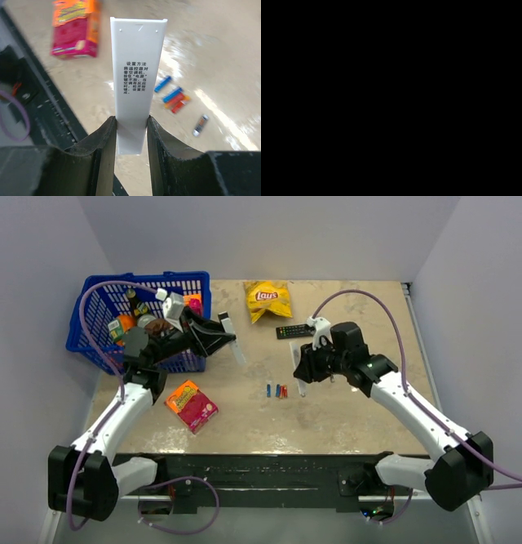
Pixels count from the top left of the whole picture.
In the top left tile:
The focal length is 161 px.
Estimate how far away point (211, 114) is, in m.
0.293
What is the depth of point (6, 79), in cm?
42.6
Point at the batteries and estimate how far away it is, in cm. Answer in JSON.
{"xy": [173, 99], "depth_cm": 31.0}
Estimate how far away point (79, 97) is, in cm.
39.4
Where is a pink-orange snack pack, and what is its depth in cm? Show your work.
Location: (75, 26)
Edges: (53, 28), (99, 30)
Size in the image = √((99 − 53)² + (30 − 28)²) = 46 px
True size ≈ 11.0 cm
Distance = focal length × true size ÷ size in the image = 161 × 11.0 ÷ 46 = 38.5 cm
